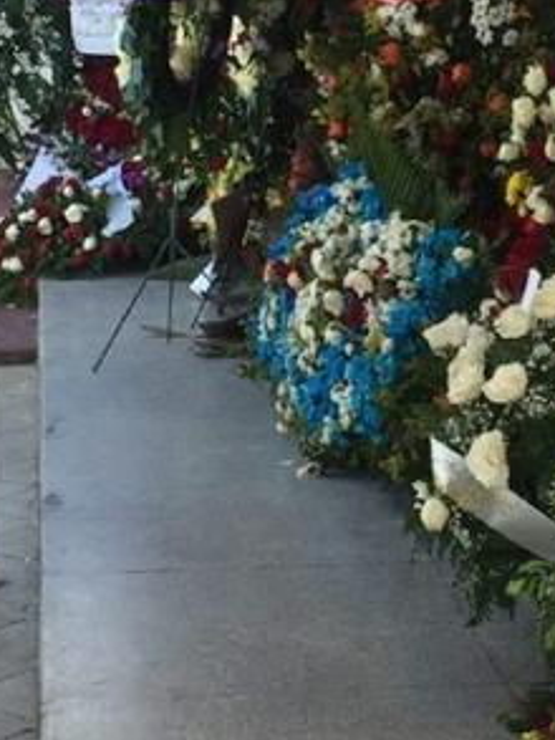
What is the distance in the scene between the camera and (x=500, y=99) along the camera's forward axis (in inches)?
239

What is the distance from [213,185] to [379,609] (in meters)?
3.23

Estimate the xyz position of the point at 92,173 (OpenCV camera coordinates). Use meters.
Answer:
(-0.85, -0.90, 9.88)

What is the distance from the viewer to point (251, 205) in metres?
7.77

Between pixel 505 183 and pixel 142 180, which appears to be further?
pixel 142 180

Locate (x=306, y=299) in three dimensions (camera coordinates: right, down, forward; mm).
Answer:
(81, -197, 6009)

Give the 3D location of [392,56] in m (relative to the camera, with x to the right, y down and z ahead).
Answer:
(0.34, -0.91, 6.28)

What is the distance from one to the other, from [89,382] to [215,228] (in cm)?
94

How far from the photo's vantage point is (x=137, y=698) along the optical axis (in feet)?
14.2

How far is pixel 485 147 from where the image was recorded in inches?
240

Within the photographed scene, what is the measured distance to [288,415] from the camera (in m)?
6.26

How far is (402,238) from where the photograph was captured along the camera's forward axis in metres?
5.61

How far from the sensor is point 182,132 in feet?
24.4

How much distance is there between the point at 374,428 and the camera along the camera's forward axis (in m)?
5.60

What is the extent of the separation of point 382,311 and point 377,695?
144 cm

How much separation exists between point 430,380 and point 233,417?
5.67ft

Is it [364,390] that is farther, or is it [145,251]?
[145,251]

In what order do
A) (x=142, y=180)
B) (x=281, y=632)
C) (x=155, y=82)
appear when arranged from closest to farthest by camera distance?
1. (x=281, y=632)
2. (x=155, y=82)
3. (x=142, y=180)

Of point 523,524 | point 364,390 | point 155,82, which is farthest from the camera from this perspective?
point 155,82

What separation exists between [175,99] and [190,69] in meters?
0.21

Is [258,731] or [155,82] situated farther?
[155,82]

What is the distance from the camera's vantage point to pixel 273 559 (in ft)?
17.3

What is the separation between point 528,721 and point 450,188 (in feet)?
8.26
